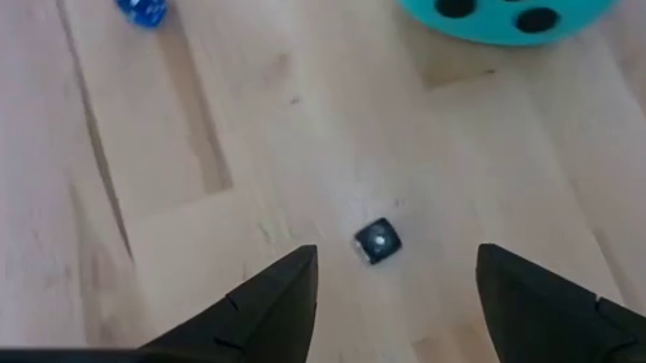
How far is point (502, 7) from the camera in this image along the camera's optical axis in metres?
0.15

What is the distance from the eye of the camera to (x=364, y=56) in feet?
0.61

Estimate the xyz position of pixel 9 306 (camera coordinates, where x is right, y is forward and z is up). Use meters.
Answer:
(-0.115, 0.165, -0.046)

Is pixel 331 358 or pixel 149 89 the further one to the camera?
pixel 149 89

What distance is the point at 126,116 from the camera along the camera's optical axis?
0.18 meters

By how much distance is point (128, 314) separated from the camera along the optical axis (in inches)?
6.44

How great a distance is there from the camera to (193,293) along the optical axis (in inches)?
6.49

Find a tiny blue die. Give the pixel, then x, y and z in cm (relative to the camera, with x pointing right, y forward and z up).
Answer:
(140, 1), at (-7.4, 17.8, 7.3)

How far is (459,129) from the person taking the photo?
177 millimetres

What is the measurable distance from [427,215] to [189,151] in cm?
10.0

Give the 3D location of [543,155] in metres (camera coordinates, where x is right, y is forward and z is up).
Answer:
(0.096, 0.174, 0.011)

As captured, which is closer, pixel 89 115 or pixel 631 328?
pixel 631 328

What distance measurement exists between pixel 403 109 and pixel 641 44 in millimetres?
120

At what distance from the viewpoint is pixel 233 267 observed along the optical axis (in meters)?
0.17

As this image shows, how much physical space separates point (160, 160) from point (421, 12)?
0.400 ft

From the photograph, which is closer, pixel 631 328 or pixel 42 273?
pixel 631 328

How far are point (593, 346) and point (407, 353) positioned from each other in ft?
0.36

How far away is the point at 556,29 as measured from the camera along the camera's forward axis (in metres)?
0.16

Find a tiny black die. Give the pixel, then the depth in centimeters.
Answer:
(379,241), 15.8 centimeters
